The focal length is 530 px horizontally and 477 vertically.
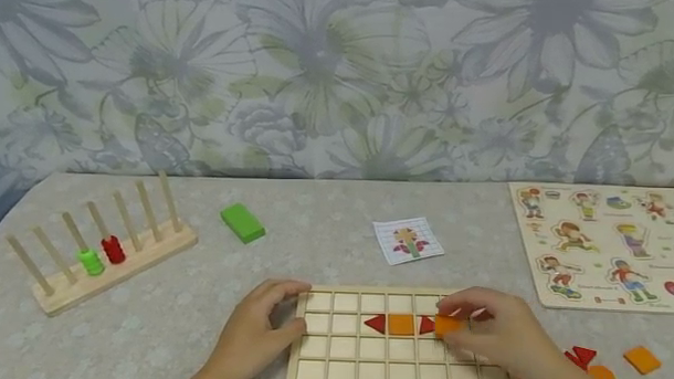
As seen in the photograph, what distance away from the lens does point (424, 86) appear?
0.629 metres

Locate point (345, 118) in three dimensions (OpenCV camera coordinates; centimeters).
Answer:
(1.1, -10.2, 67.7)

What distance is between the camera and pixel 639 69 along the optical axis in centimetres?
59.4

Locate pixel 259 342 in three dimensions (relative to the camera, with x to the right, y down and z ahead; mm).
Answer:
(-71, 157, 497)

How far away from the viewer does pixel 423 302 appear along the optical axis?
575mm

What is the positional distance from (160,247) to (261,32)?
0.992 ft

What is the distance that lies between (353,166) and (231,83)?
8.09 inches

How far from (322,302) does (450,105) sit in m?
0.307

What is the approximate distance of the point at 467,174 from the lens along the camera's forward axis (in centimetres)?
73.4

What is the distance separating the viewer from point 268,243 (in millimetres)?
647

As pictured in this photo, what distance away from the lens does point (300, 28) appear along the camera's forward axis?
0.568 metres

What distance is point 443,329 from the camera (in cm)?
52.1

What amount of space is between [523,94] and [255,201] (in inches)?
14.44

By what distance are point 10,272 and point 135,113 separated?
0.805 ft

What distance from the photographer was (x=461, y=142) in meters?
0.695

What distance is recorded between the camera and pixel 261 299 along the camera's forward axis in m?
0.526

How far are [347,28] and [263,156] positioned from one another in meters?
0.246

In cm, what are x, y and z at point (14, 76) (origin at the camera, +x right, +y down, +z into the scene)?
(-38.3, -15.0, 64.1)
